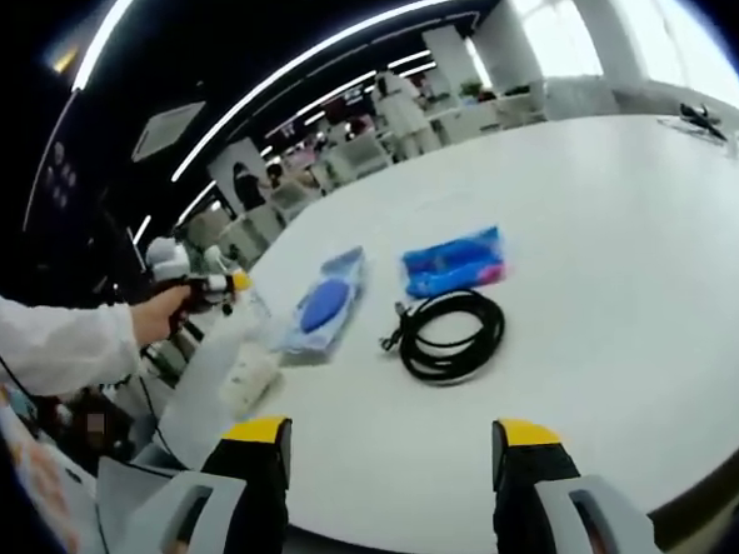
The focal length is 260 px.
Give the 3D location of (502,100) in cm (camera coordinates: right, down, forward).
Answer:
(159.9, -226.3, 247.2)

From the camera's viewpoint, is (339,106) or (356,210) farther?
(339,106)

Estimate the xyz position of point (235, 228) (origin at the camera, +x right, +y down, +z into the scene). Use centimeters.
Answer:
(-217.8, -82.0, 387.7)

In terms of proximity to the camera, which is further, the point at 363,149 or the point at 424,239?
the point at 363,149

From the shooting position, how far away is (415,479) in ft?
0.52

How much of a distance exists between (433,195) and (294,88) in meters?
5.72

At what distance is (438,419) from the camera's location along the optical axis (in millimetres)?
193

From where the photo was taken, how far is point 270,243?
12.184ft

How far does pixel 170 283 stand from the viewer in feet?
1.05

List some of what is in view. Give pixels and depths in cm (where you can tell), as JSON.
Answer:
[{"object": "cable", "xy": [453, 333]}, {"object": "bottle", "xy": [249, 363], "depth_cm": 30.4}, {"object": "blue packet", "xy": [324, 305], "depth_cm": 40.3}, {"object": "wrapper", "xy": [454, 261], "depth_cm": 33.0}]

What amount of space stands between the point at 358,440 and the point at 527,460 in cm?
18.7

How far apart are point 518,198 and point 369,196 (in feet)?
1.72

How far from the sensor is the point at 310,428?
245 millimetres

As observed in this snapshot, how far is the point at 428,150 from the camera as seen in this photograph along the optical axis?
8.687ft

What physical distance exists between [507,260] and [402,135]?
104.64 inches

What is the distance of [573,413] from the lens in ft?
0.44

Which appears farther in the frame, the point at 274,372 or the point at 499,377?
the point at 274,372

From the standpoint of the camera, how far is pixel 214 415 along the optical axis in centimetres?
33.6
